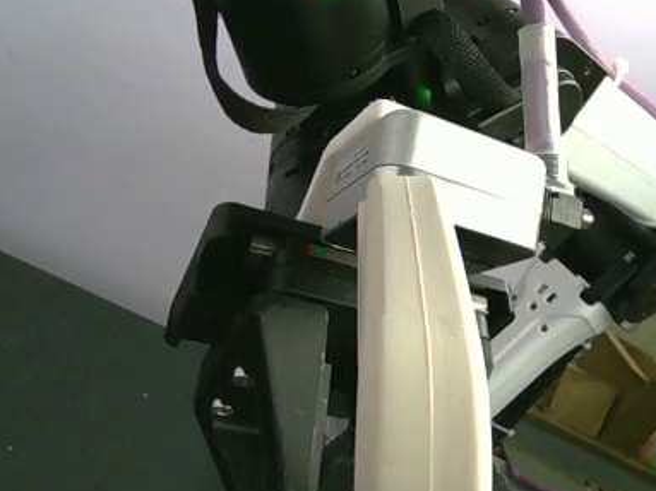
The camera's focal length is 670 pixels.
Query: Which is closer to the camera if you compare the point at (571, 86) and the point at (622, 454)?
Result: the point at (571, 86)
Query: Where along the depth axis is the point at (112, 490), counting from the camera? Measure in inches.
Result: around 21.5 inches
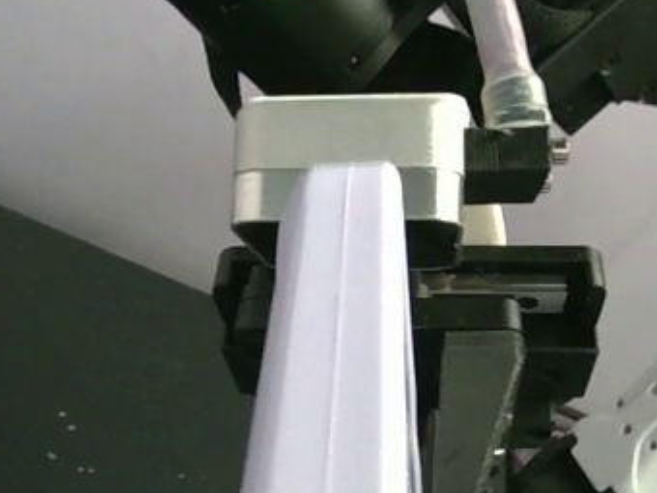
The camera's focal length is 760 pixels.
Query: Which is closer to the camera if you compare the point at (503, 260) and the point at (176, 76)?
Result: the point at (503, 260)
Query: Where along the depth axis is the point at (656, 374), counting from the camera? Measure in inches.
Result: around 17.0 inches
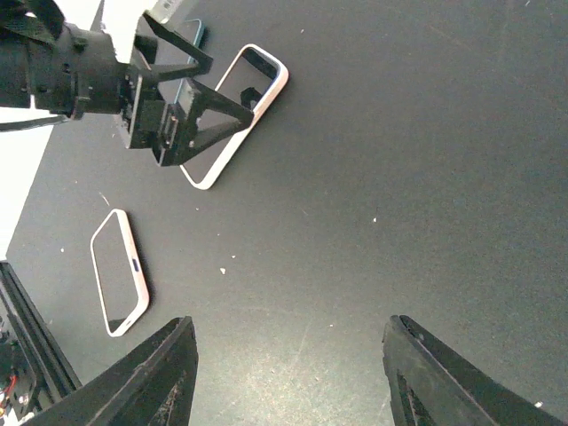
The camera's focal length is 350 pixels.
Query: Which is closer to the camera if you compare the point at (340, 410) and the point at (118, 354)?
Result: the point at (340, 410)
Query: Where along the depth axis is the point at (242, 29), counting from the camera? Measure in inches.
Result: around 15.5 inches
